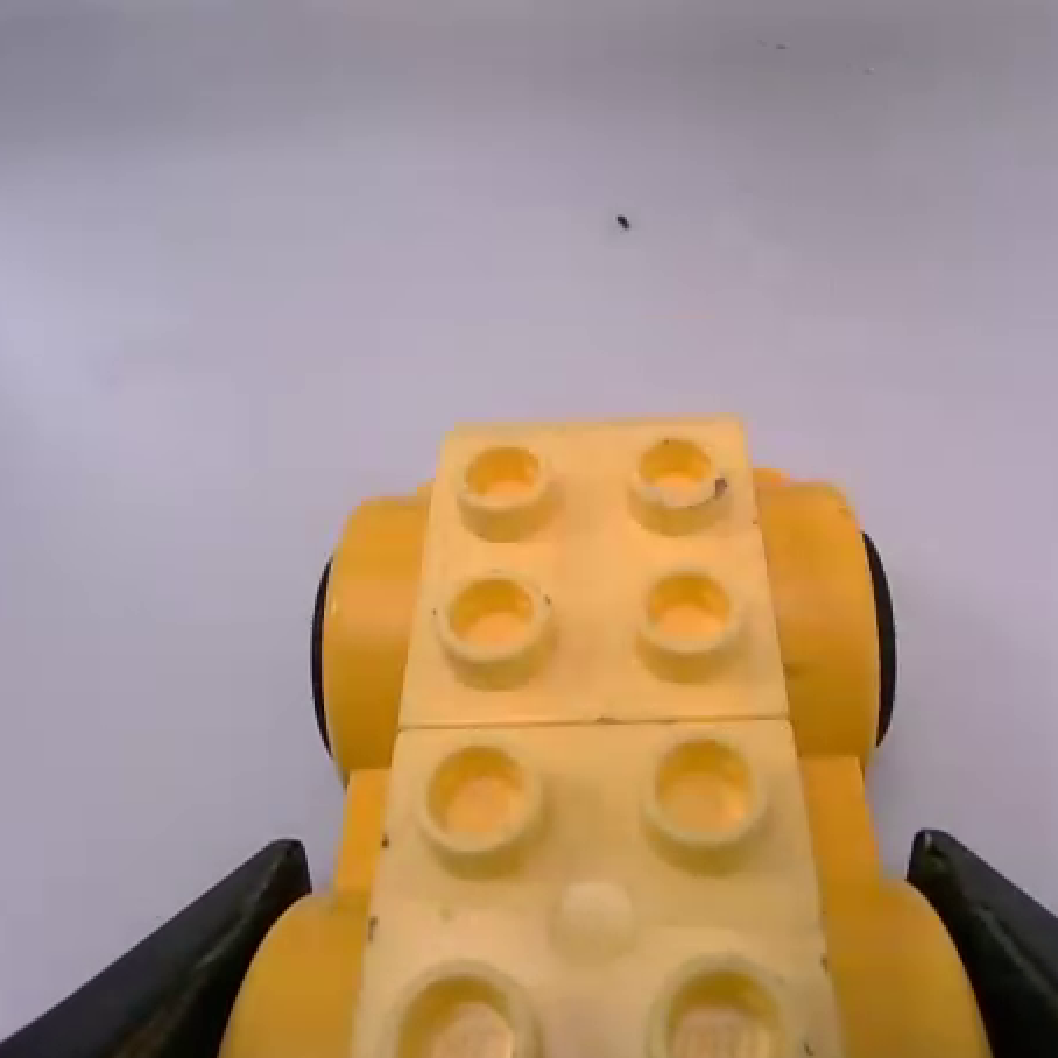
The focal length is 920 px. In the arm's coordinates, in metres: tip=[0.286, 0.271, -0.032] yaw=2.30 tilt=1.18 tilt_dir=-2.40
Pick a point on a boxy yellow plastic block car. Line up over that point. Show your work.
Boxy yellow plastic block car: pixel (595, 788)
Going straight down, the gripper lands at: (613, 888)
Error right in the picture ~ 0.000 m
Error up in the picture ~ -0.005 m (as if seen from straight overhead; perspective puts the point's pixel above the landing spot)
Picture right, in the arm's axes = (cos(yaw), sin(yaw)) = (cos(2.30), sin(2.30)) = (-0.666, 0.746)
Picture up, in the arm's axes = (-sin(yaw), cos(yaw)) = (-0.746, -0.666)
Move = error right * picture right + error up * picture up = 0.000 * (-0.666, 0.746) + (-0.005) * (-0.746, -0.666) = (0.004, 0.003) m
Goal = tip + move = (0.286, 0.271) + (0.004, 0.003) = (0.290, 0.274) m
Length of the move = sqrt(0.004**2 + 0.003**2) = 0.005 m
Lined up before the move (within 0.02 m)? 0.005 < 0.02, so yes
